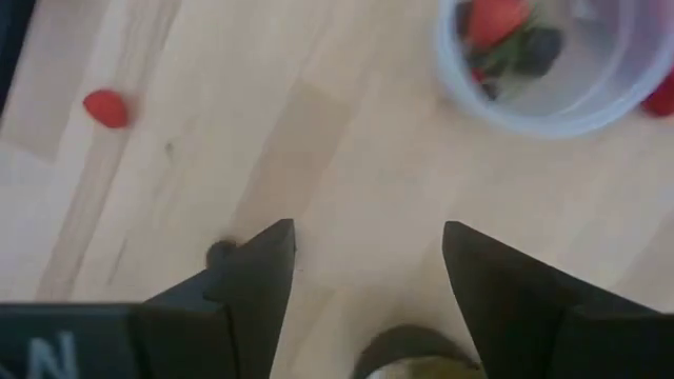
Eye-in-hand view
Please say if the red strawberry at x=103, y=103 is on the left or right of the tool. left
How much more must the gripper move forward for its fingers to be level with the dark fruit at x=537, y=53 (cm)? 12.4cm
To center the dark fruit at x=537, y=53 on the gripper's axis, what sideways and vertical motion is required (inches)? right by 4.4in, up by 2.4in
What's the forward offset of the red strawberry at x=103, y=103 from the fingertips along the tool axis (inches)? 5.6in
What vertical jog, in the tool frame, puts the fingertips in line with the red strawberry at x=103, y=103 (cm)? up by 2.9cm
